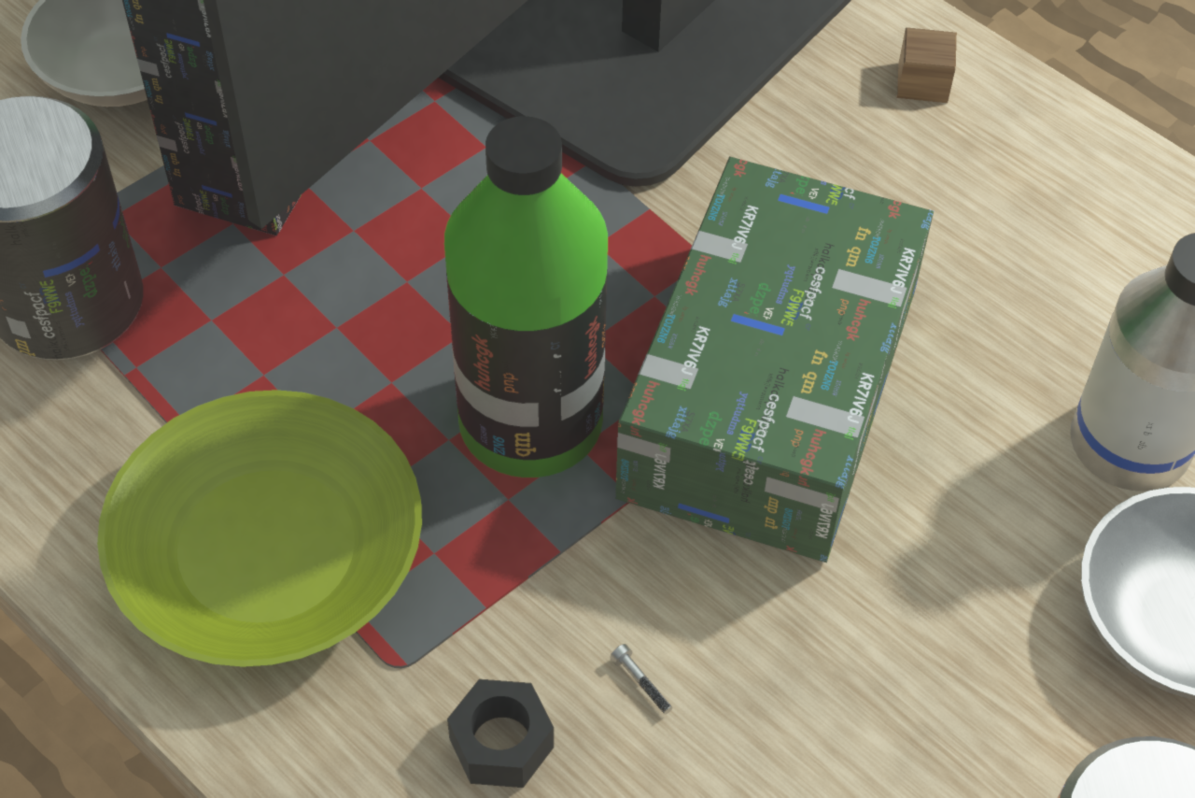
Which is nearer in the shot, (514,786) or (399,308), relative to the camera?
(514,786)

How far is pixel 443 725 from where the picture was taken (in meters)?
0.82

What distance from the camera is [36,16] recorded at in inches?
40.21

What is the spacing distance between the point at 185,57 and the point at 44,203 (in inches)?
3.86

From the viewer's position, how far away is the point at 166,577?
0.85 metres

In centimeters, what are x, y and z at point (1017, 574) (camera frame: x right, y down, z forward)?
(18.8, 7.9, 86.6)

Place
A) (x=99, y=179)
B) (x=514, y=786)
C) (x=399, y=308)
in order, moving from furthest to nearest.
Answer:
(x=399, y=308), (x=99, y=179), (x=514, y=786)

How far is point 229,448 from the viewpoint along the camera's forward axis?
88.4cm

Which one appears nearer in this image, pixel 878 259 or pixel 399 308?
pixel 878 259

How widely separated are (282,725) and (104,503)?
5.07 inches

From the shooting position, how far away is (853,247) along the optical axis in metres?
0.89

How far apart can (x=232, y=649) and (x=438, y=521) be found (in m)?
0.11

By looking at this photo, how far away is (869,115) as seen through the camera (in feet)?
3.37

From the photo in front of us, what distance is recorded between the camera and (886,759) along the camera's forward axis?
0.81 m

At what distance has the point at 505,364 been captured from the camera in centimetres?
81.9

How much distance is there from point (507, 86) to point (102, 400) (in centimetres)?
27.0

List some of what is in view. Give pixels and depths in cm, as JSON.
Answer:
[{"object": "plate", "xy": [260, 528], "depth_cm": 86.8}, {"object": "bottle", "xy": [527, 306], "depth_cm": 78.5}]

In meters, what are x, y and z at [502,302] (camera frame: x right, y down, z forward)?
(-0.038, -0.039, 0.784)
